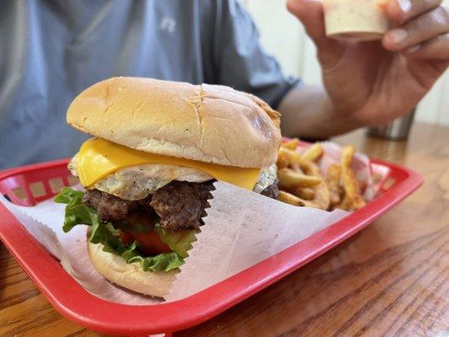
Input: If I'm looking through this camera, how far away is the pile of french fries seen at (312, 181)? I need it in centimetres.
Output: 40 cm
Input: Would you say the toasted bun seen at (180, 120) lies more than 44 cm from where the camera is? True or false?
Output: false
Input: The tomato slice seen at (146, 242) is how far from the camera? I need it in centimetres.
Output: 35 cm
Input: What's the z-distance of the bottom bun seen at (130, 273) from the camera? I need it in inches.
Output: 13 in
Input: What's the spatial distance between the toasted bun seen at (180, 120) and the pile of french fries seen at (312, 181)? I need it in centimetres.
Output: 13 cm
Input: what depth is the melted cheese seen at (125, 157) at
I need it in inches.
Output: 13 in
